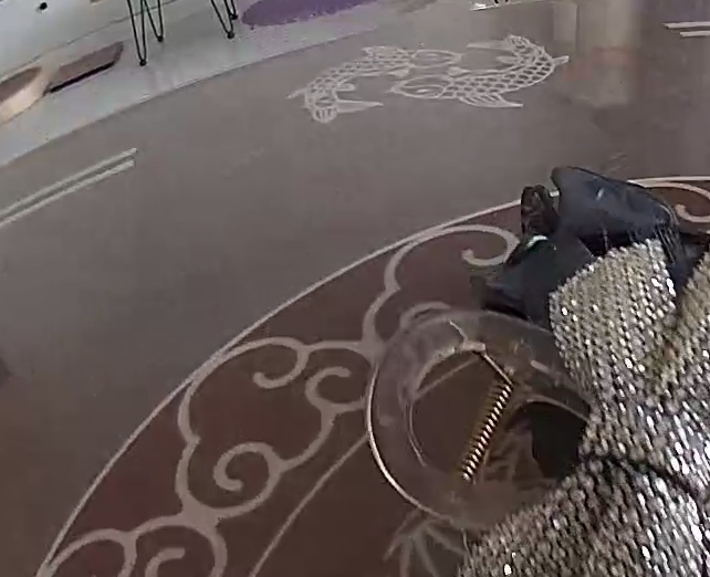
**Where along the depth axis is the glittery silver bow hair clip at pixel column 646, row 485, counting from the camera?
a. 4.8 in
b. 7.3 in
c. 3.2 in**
c. 3.2 in

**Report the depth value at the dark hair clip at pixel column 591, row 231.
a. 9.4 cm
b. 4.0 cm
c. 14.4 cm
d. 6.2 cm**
c. 14.4 cm

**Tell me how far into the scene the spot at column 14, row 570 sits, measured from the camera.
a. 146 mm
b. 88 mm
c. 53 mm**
a. 146 mm

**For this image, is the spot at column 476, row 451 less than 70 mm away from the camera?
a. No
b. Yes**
a. No

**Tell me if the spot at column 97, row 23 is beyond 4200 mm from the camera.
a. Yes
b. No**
b. No

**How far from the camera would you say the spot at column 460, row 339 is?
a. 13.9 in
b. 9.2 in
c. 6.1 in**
c. 6.1 in

